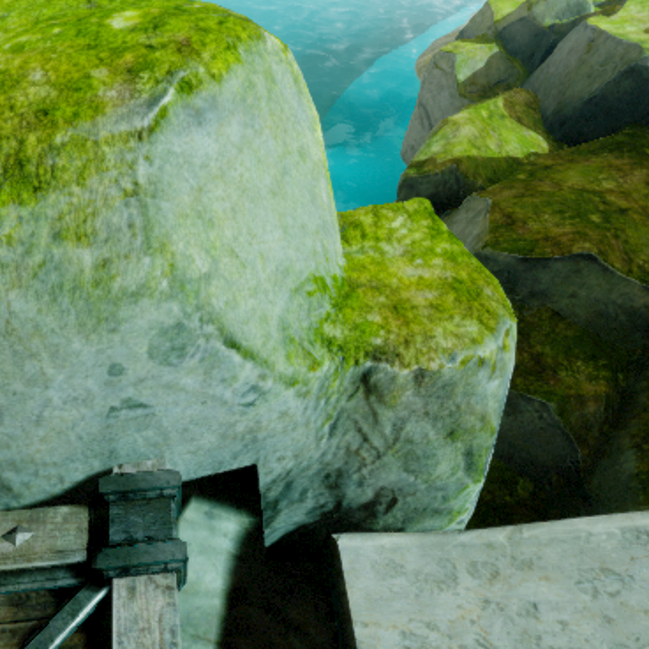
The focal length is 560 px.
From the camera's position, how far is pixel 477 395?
3.86 m

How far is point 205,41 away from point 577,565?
3253 mm

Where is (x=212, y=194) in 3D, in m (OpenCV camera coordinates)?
(-0.57, -0.64, 2.79)

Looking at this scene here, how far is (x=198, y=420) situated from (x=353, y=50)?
47.1 metres

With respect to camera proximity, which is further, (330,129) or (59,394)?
(330,129)

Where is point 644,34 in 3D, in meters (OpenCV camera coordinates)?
(8.24, -7.62, 16.68)

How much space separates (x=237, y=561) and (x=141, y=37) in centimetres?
286

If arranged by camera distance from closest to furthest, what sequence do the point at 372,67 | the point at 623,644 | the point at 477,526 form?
the point at 623,644
the point at 477,526
the point at 372,67

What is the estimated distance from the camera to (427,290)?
4042mm

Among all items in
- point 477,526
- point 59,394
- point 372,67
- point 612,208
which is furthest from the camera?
point 372,67

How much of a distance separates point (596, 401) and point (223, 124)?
386 inches

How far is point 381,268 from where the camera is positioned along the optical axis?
417 cm

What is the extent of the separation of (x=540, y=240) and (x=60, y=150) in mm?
10746

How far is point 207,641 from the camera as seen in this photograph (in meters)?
2.84

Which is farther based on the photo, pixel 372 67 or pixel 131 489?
pixel 372 67

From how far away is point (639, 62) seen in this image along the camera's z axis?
16.0 metres

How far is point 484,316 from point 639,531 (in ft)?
4.86

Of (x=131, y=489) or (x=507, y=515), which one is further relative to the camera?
(x=507, y=515)

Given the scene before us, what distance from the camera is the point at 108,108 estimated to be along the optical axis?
8.04 ft

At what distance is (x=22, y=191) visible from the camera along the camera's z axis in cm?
233

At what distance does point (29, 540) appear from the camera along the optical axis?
9.01 ft

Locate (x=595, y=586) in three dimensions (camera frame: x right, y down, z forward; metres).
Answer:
(1.32, 1.32, 3.02)

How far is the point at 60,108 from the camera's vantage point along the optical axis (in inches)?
96.1
